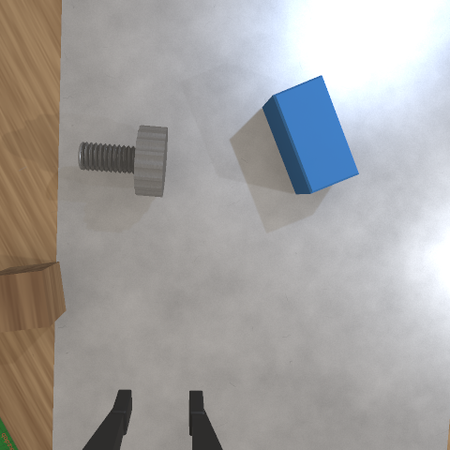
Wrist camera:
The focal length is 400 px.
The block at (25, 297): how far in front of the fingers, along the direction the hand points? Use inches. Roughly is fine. approximately 4 inches
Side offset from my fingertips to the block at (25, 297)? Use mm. 98 millimetres left
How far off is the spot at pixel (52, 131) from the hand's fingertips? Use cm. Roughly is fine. approximately 22 centimetres
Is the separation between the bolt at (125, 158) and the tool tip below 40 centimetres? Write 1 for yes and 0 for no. 1
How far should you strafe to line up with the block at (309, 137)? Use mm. 91 millimetres right
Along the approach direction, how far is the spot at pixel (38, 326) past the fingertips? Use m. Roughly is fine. approximately 0.11 metres
